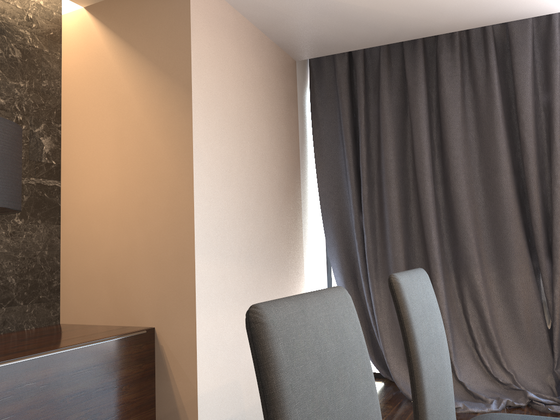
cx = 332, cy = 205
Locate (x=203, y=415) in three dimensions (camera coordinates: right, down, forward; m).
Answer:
(-0.63, 1.01, 2.32)

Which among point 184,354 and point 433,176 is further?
point 433,176

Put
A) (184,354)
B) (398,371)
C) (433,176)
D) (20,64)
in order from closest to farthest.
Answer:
(184,354), (20,64), (398,371), (433,176)

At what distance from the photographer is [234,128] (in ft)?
9.13

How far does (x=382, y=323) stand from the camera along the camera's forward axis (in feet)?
11.4

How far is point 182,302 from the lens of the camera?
2.36 metres

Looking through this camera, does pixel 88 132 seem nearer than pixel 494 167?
Yes

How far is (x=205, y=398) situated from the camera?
2.35 m

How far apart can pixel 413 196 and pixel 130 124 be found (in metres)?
2.03

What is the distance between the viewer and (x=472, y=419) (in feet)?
5.21

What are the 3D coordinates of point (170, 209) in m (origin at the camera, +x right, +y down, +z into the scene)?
(-0.82, 0.02, 2.43)

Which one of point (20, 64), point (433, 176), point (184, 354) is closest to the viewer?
point (184, 354)

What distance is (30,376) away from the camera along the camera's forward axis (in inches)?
72.5

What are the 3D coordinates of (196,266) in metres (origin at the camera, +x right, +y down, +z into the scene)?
(-0.67, 0.30, 2.35)

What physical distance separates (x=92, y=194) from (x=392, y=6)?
2.08m

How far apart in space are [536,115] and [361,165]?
1.30 m

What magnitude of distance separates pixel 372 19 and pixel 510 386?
255 centimetres

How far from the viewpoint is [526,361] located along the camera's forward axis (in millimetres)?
3307

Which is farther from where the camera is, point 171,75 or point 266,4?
point 266,4

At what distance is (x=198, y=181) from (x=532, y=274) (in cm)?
235

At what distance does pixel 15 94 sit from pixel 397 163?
245 centimetres

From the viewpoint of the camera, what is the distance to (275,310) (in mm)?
756

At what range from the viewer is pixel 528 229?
3477mm
